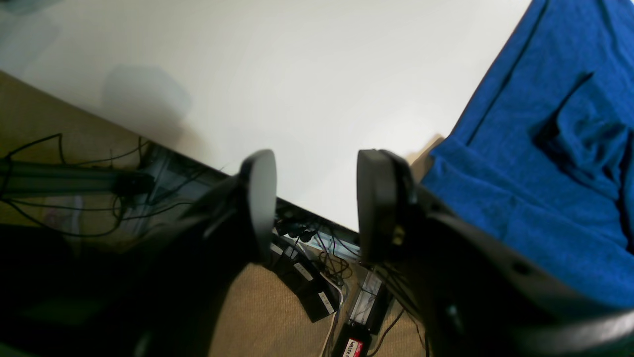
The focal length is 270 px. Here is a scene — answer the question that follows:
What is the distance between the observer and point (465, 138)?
24.6 centimetres

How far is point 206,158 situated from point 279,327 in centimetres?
90.9

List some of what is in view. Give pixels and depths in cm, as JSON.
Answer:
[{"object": "t-shirt", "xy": [545, 148], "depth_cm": 25.1}]

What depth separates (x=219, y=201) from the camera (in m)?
0.082

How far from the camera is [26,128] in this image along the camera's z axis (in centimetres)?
84.8

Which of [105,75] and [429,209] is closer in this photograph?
[429,209]

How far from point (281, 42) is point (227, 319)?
38.62 inches

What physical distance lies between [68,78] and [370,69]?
0.259 metres

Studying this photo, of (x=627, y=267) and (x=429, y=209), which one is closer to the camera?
(x=429, y=209)

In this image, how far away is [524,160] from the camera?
9.85 inches

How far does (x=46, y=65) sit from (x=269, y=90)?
0.619ft

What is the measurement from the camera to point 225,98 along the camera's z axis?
23.2 centimetres

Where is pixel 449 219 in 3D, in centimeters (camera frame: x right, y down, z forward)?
(3.5, 1.1, 7.4)

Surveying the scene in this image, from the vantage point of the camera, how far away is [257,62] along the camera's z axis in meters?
0.236

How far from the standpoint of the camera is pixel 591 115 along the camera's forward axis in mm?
256

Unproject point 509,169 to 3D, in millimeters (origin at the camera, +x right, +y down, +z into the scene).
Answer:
(175, -11, 249)

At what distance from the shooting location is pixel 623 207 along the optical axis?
0.252 meters

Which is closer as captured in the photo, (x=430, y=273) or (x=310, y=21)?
(x=430, y=273)
